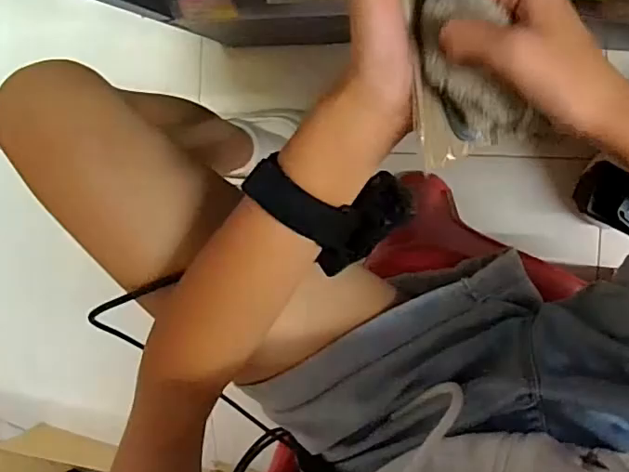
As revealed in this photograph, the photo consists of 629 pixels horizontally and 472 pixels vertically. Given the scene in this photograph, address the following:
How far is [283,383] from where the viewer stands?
380 millimetres

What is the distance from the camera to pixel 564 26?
229mm

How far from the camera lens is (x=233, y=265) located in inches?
12.59

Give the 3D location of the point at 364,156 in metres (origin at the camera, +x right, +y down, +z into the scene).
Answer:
(0.025, -0.041, 0.293)

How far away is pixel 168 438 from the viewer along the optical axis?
0.29 meters

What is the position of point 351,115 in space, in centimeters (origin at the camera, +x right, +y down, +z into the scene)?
(1.7, -5.8, 27.4)

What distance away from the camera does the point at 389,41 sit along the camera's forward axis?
10.04 inches

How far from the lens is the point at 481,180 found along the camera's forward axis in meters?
0.79

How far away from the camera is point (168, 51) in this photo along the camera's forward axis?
87.0cm

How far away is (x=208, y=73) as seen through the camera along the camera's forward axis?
2.759 feet

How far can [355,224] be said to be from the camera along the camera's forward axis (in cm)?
32.6
